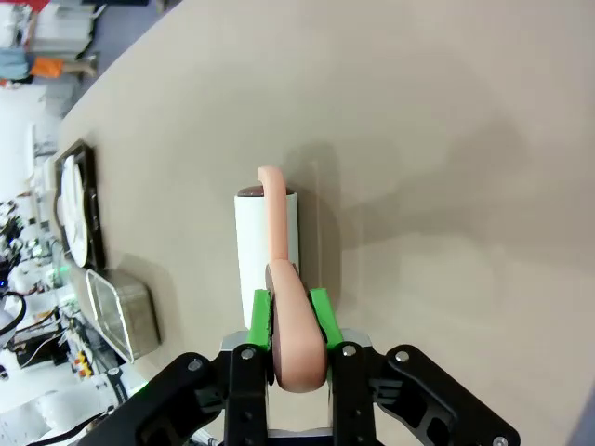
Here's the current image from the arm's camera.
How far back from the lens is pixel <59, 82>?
~150.2 inches

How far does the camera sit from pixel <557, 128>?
~5.1 inches

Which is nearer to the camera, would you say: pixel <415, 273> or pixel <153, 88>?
pixel <415, 273>

